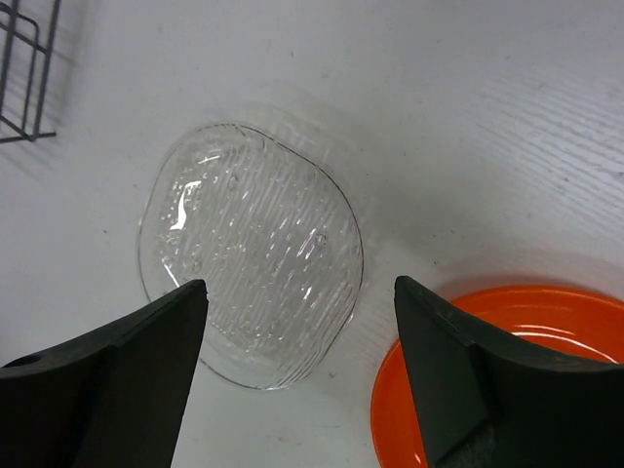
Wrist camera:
To reach the horizontal middle of the picture, the rack seen at (22, 29) must slide right.
The orange plate seen at (570, 321) sits, compared with the rack seen at (22, 29), to the right in the photo.
the depth move for the rack seen at (22, 29) to reach the orange plate seen at (570, 321), relative to the camera, is closer
Vertical direction in the photo, the rack seen at (22, 29) to the orange plate seen at (570, 321): down.
